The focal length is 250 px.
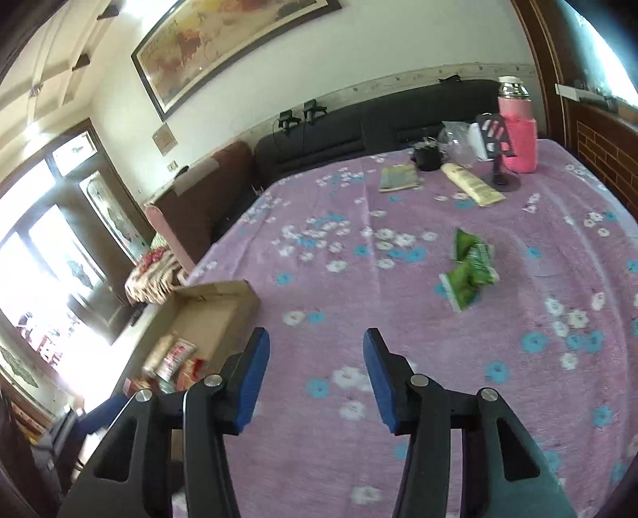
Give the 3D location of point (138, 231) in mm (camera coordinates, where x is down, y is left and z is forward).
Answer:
(-498, 2362, 2596)

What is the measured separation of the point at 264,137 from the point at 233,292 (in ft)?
5.216

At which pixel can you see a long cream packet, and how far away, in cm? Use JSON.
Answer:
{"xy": [473, 185], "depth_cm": 31.4}

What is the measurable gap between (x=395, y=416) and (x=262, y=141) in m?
1.790

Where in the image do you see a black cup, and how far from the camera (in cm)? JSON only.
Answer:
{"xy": [427, 155], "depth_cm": 41.9}

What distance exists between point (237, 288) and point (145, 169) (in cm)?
290.3

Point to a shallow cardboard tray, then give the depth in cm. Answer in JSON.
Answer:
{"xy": [223, 295], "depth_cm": 36.2}

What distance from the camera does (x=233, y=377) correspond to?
0.077 metres

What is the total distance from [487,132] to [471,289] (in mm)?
287

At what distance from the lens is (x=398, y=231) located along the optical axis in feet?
1.090

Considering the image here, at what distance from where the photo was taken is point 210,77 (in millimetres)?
1352

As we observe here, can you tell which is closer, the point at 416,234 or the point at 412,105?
the point at 416,234

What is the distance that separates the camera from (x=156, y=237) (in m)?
2.246

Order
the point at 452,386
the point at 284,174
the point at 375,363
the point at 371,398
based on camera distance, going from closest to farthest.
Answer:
the point at 375,363 < the point at 452,386 < the point at 371,398 < the point at 284,174

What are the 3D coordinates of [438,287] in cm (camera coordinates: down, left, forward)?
(1.9, -12.8, 23.7)

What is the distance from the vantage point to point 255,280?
38.4 centimetres

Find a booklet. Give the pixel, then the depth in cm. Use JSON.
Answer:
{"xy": [399, 177], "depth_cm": 44.6}

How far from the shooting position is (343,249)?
0.350m

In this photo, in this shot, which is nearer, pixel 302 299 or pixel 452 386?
pixel 452 386

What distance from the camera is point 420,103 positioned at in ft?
3.441

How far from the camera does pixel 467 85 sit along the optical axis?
2.929 feet

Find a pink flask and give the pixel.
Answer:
(516, 132)

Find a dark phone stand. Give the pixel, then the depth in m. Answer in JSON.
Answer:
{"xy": [497, 157], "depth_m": 0.301}
